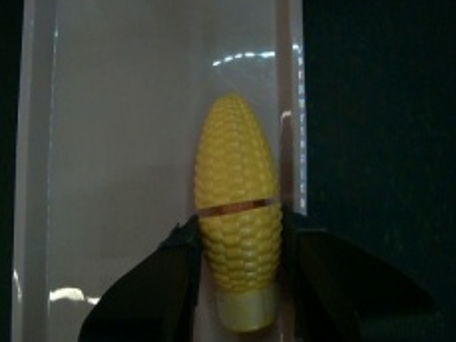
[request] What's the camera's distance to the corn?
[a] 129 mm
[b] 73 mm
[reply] [a] 129 mm
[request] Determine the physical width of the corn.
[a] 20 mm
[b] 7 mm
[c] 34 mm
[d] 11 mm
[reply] [c] 34 mm
